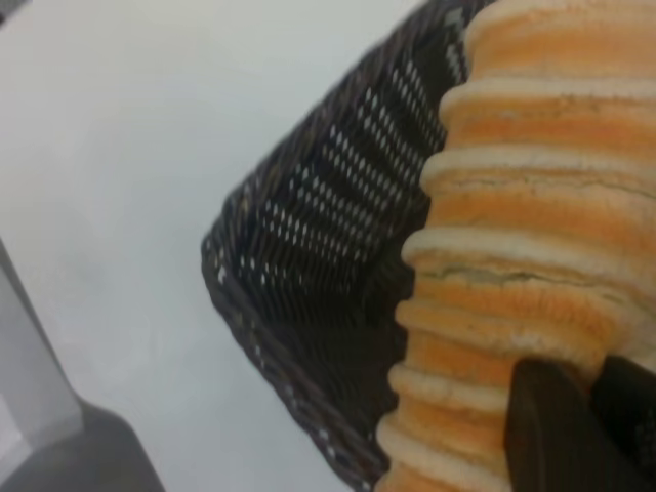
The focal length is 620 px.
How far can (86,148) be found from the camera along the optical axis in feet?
1.604

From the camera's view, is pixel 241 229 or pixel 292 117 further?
pixel 292 117

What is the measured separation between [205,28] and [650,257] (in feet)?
1.407

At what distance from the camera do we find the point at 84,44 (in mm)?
538

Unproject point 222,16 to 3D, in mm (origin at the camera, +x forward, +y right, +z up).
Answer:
(482, -76, 180)

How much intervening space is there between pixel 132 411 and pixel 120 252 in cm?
11.3

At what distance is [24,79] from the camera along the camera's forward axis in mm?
555

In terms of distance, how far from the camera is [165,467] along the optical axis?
360 millimetres

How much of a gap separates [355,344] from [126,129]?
0.909ft

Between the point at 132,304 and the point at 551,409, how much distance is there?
1.153 feet

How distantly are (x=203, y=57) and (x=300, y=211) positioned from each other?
0.231 metres

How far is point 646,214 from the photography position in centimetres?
12.5

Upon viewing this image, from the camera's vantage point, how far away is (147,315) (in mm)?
406

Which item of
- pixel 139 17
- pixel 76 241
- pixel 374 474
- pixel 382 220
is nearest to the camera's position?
pixel 374 474

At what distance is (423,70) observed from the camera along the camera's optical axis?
0.291m

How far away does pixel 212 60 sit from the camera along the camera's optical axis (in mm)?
469

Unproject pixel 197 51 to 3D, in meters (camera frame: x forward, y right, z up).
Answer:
(0.478, -0.096, 0.152)

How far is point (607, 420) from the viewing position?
0.392 feet

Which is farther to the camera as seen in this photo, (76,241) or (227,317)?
(76,241)

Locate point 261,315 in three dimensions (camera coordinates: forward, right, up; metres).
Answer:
(0.263, -0.026, -0.027)

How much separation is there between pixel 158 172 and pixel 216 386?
169 mm

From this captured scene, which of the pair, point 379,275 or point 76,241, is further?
point 76,241

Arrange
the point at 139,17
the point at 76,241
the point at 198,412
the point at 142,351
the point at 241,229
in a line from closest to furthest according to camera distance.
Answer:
the point at 241,229
the point at 198,412
the point at 142,351
the point at 76,241
the point at 139,17
